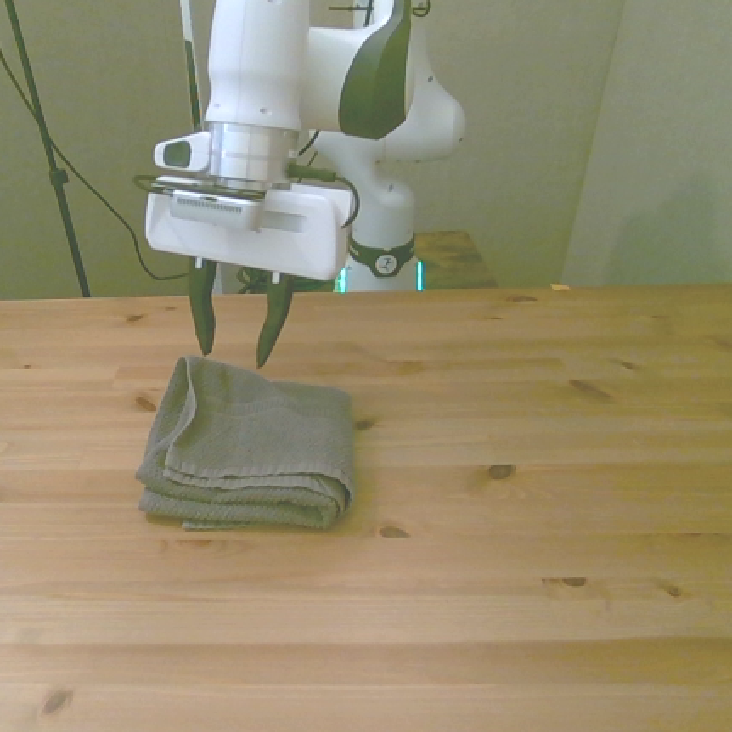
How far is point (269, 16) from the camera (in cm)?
54.2
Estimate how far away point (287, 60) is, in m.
0.558
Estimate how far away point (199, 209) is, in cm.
63.6
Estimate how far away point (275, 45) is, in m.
0.549
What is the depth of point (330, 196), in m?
0.590
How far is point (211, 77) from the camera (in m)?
0.580
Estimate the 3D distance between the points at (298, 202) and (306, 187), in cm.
1.9
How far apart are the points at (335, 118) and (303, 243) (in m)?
0.135
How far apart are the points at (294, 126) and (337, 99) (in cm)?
6.5
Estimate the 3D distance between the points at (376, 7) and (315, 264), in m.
0.268
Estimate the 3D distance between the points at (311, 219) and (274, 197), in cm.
4.0
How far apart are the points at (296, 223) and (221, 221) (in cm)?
7.4
